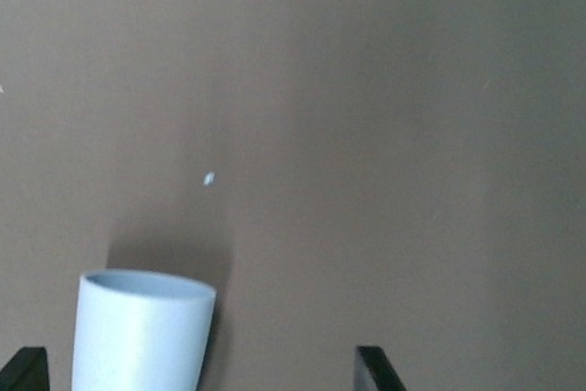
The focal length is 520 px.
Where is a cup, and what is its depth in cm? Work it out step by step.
Location: (140, 382)
Edges: (71, 373), (197, 387)
Span in pixels = sqrt((197 - 71)**2 + (387 - 373)**2) = 127 px
Physical span ~ 6.8 cm
Distance = focal length * physical span / span in pixels = 520 * 6.8 / 127 = 27.8 cm
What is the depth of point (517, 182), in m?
0.389
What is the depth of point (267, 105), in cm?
36.9
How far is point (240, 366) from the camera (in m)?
0.344
